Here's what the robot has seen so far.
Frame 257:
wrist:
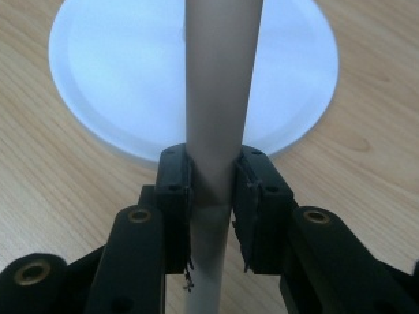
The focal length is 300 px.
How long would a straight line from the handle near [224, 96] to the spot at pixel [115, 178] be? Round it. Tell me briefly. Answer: About 12 cm.
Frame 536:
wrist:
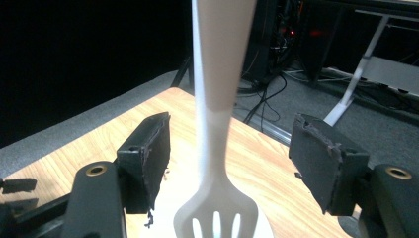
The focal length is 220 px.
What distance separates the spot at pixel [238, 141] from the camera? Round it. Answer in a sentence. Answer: It's about 50 cm away.
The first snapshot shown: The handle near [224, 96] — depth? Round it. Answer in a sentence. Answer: The depth is 8 cm.
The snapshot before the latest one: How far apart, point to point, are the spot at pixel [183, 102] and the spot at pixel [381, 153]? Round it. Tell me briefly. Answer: Roughly 14 cm.
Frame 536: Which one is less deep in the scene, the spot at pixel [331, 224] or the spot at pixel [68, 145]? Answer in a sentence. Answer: That's the spot at pixel [331, 224].
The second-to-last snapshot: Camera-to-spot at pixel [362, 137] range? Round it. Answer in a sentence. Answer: The camera is 21 cm from the spot at pixel [362, 137].
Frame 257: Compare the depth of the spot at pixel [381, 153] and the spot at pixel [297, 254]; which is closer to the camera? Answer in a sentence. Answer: The closer one is the spot at pixel [297, 254].
